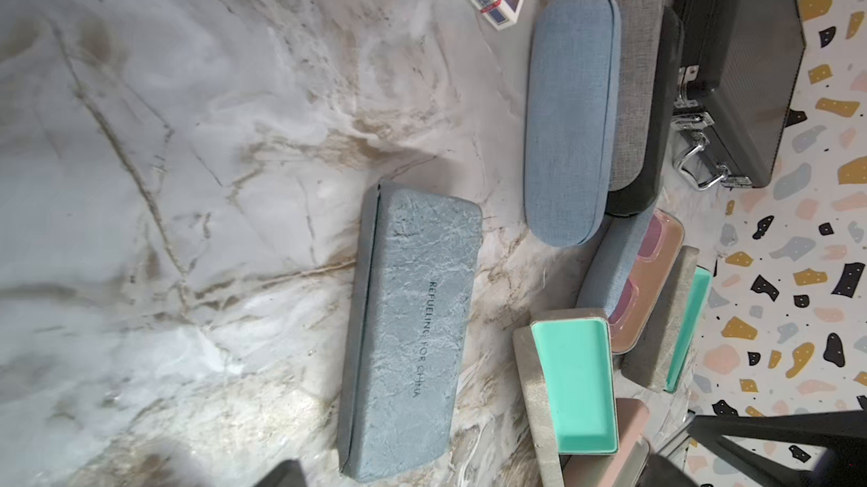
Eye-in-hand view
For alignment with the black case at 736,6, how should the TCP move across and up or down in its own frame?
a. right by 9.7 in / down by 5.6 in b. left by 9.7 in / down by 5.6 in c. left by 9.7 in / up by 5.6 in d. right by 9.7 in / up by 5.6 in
d. right by 9.7 in / up by 5.6 in
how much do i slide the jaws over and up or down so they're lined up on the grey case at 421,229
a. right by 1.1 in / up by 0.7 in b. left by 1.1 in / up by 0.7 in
b. left by 1.1 in / up by 0.7 in
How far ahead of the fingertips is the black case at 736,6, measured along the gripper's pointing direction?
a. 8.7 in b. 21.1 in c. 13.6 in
c. 13.6 in
